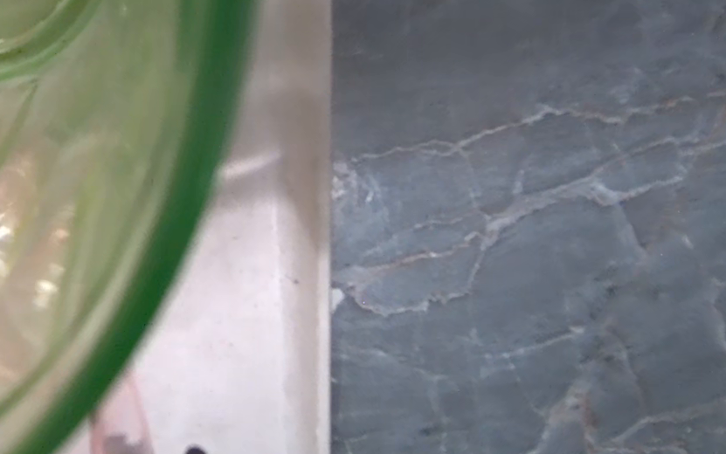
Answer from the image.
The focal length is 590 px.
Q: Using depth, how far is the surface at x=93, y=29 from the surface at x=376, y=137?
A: 65 mm
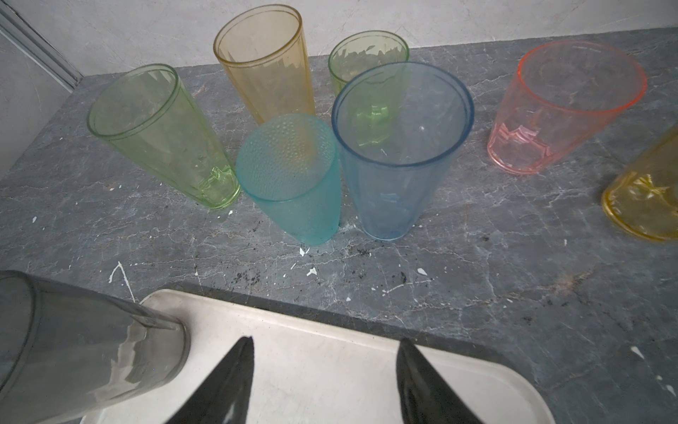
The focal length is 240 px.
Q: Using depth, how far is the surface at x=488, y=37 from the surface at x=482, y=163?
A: 237 mm
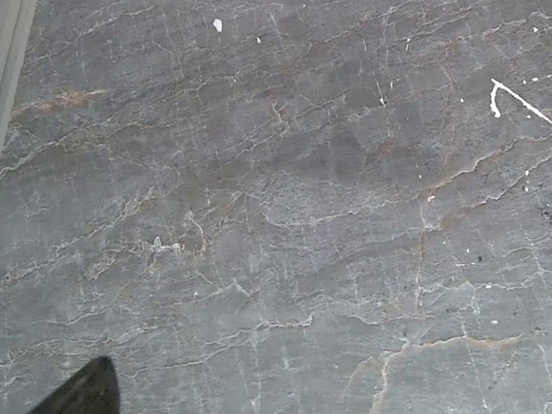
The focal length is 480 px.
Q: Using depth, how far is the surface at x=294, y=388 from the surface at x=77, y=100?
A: 240 mm
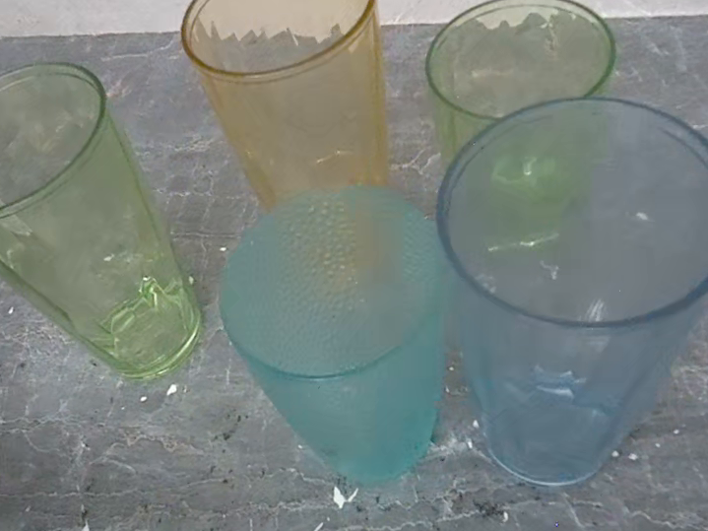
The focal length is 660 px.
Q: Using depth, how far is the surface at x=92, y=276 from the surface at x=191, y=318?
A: 80 mm
